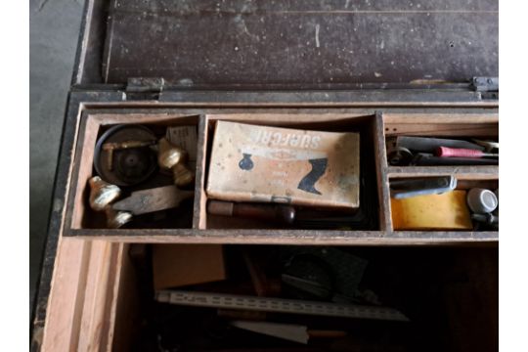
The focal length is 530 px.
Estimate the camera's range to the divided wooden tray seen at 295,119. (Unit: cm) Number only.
71.6
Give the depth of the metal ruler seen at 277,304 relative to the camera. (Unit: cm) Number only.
90.4
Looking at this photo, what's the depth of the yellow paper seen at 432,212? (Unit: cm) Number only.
68.7
